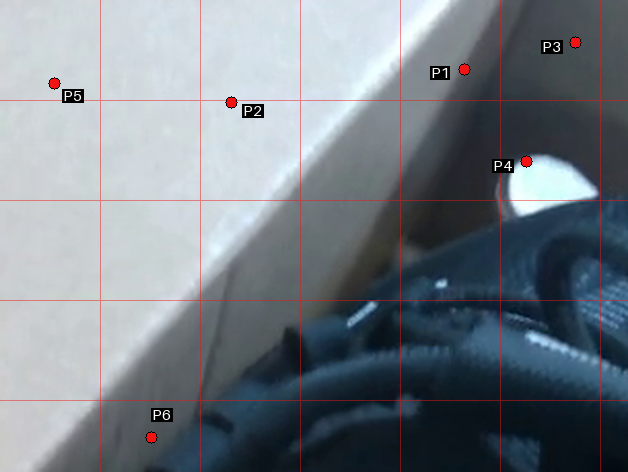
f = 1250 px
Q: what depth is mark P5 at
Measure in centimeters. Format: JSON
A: {"answer_cm": 23.7}
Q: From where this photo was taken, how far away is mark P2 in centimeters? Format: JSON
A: {"answer_cm": 22.1}
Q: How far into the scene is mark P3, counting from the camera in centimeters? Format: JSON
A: {"answer_cm": 29.1}
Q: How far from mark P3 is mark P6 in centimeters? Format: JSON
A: {"answer_cm": 14.4}
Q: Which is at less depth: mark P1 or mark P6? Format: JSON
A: {"answer": "mark P6"}
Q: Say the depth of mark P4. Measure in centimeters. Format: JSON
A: {"answer_cm": 32.5}
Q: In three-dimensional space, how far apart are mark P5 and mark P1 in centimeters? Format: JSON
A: {"answer_cm": 9.1}
